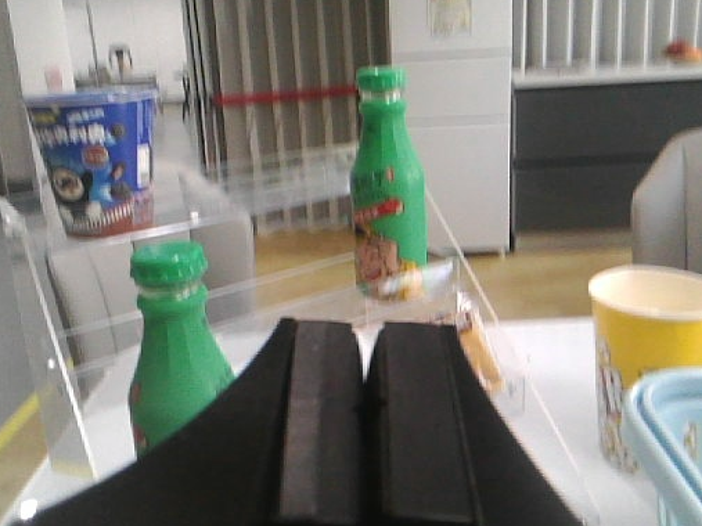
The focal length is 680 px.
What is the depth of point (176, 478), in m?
0.07
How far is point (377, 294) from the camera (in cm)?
58.0
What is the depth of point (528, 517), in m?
0.07
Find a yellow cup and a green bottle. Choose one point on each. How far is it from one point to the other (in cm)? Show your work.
Yellow cup: at (658, 316), depth ~ 58.2 cm
Green bottle: at (387, 170), depth ~ 55.5 cm
Difference in the image plane ~ 26.2 cm
Depth difference = 58.2 - 55.5 = 2.7 cm
Straight-line distance = sqrt(difference in the image plane**2 + depth difference**2) = sqrt(26.2**2 + 2.7**2) = 26.3 cm
